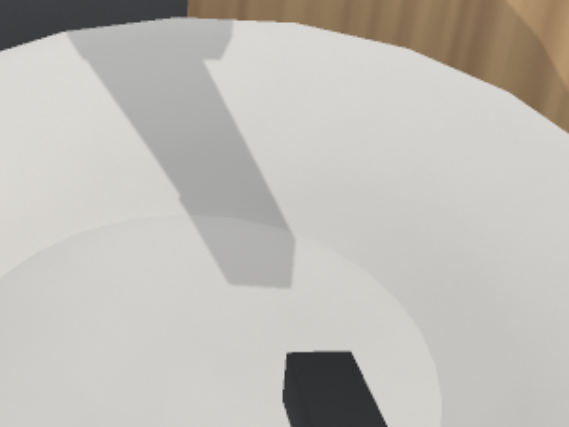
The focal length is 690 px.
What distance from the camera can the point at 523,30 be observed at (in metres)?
0.15

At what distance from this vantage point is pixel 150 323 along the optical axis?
164 millimetres

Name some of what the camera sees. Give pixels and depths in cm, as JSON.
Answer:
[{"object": "plate", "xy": [176, 309], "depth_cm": 16.4}]

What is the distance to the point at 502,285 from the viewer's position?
0.536 ft

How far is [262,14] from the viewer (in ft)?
0.45

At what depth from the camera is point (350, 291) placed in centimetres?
16.8
